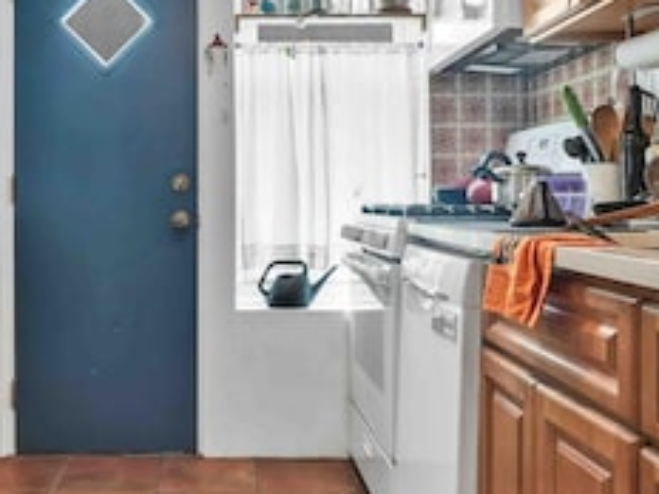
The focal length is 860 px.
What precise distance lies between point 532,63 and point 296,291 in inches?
45.4

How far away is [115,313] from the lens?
3.17 m

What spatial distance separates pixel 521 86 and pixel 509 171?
888 mm

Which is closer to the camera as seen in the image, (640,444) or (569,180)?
(640,444)

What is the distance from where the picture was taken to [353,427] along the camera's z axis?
309 cm

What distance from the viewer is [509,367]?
5.26 ft

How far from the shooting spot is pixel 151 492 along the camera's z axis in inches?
111

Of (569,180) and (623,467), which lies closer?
(623,467)

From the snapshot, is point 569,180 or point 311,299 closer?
point 569,180

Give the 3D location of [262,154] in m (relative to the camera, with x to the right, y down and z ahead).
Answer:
(-0.27, -0.36, 3.26)

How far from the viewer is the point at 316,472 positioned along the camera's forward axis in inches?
122

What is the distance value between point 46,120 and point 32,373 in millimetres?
947

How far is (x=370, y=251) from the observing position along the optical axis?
2.58 meters

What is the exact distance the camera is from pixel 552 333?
1.43 meters

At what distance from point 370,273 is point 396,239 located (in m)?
0.24

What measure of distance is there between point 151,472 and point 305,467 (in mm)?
547

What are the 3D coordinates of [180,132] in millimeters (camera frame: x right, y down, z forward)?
(-569, -435, 3168)

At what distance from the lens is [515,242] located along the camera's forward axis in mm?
1530

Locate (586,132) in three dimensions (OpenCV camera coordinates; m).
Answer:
(0.66, -0.31, 2.34)

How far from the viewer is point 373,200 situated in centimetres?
334

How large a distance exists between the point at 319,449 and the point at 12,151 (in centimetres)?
159

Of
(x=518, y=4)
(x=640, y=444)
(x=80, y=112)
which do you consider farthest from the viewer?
(x=80, y=112)

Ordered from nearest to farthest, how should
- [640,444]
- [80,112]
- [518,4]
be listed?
[640,444]
[518,4]
[80,112]
